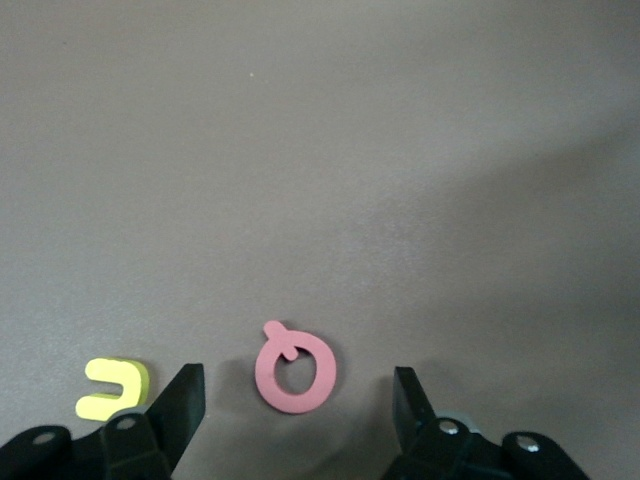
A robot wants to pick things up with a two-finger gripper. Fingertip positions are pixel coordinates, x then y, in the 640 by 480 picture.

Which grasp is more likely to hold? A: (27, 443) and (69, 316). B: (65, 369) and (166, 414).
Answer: B

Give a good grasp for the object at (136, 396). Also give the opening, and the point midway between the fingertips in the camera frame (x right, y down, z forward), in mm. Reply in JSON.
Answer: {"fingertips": [[110, 328], [124, 442]], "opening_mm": 45, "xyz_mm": [-84, 57, 157]}

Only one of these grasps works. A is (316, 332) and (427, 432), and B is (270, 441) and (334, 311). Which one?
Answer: B

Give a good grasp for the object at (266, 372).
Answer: [[237, 320], [347, 416]]

